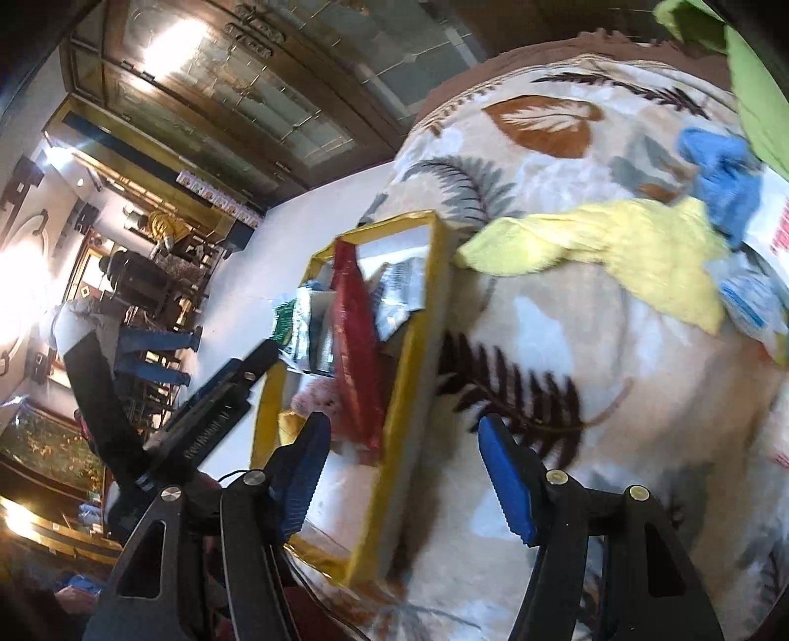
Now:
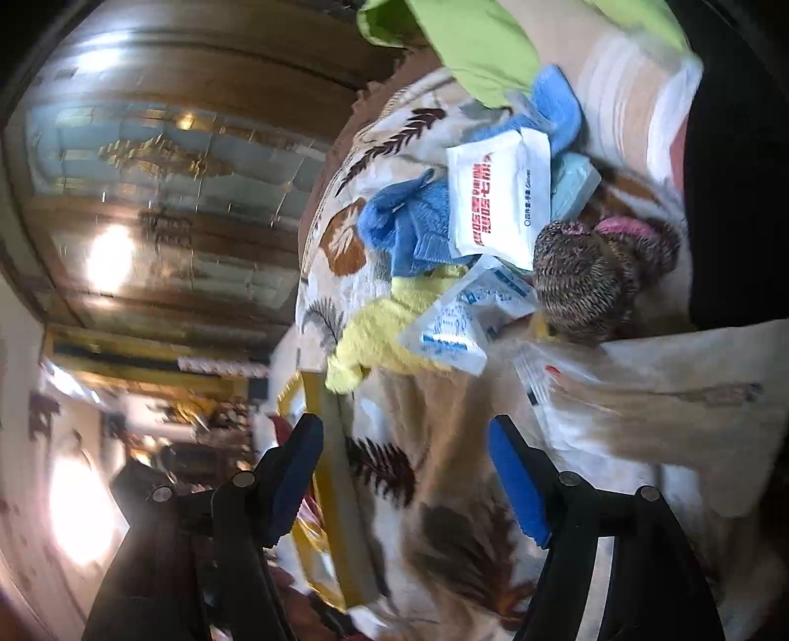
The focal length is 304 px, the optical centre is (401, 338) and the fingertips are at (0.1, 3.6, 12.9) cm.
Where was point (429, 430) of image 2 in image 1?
[629, 384]
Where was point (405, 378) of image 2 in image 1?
[624, 308]
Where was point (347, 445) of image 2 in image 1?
[447, 344]
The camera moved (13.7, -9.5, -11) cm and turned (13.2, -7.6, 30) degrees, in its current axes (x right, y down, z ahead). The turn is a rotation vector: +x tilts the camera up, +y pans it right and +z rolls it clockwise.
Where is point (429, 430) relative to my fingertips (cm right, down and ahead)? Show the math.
In image 1: (629, 384)
Lens distortion: too large to triangulate
Depth ≈ 23.4 cm
Right of the camera ≈ 2.3 cm
Down from the camera ≈ 7.3 cm
Offset = (right, down, depth) − fingertips = (2.3, 7.3, 23.4) − (0.1, 3.6, 12.9) = (2.2, 3.7, 10.5) cm
Between the fingers? no
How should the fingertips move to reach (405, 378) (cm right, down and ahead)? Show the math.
In image 1: (624, 308)
Lens distortion: too large to triangulate
Depth ≈ 26.0 cm
Right of the camera = (x − centre x) × depth / focal length = (405 − 401) × 26.0 / 304 = 0.3 cm
Down from the camera = (y − centre y) × depth / focal length = (378 − 338) × 26.0 / 304 = 3.4 cm
Offset = (right, down, depth) − fingertips = (0.3, 3.4, 26.0) − (0.1, 3.6, 12.9) = (0.2, -0.2, 13.1) cm
Between the fingers? no
